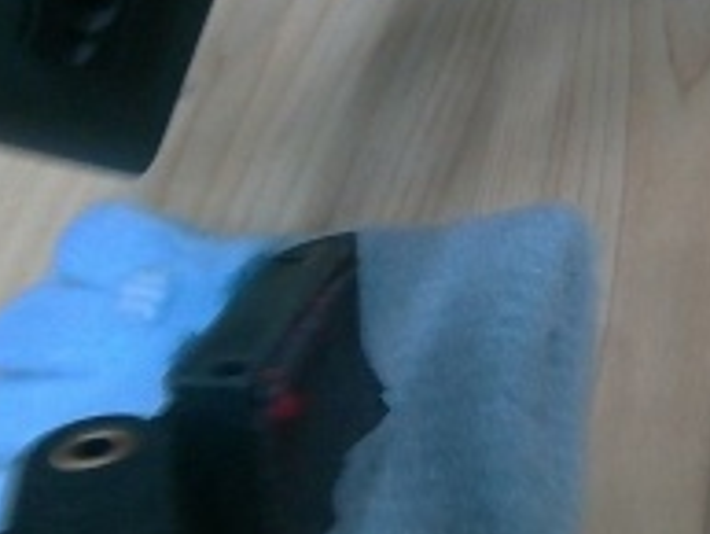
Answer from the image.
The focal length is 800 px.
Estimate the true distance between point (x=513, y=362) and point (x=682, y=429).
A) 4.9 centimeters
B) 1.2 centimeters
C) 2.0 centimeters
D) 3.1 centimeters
D
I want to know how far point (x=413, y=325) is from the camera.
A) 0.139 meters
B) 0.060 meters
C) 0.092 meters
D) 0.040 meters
A
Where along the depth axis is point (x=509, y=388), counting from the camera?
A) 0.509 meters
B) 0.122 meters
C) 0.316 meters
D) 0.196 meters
B
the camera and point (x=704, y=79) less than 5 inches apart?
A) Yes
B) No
B
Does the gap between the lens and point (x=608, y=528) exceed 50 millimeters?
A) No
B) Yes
B
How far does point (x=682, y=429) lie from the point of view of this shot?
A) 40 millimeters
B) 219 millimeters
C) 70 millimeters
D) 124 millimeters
D
